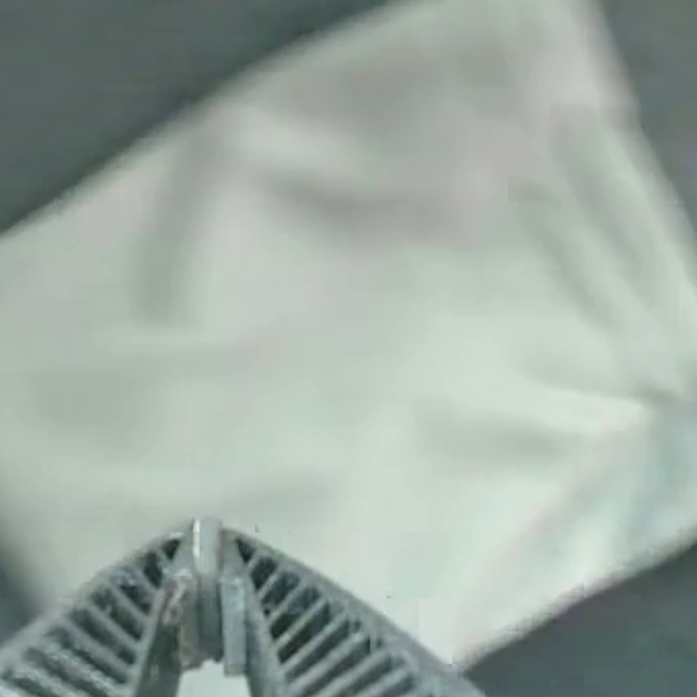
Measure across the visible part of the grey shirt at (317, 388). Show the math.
Physical span ≈ 22.2 cm
Endpoints: (0, 557), (676, 198)
Apparent span = √((676 − 0)² + (557 − 198)²) = 765 px
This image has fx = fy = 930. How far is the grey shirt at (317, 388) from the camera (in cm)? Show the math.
Depth = focal length × physical span / apparent span = 930 × 22.2 / 765 = 27.0 cm
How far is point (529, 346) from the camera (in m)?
0.269
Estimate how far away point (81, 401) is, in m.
0.269
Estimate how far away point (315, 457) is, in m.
0.267
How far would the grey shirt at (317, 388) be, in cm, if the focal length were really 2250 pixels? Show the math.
Depth = focal length × physical span / apparent span = 2250 × 22.2 / 765 = 65.3 cm
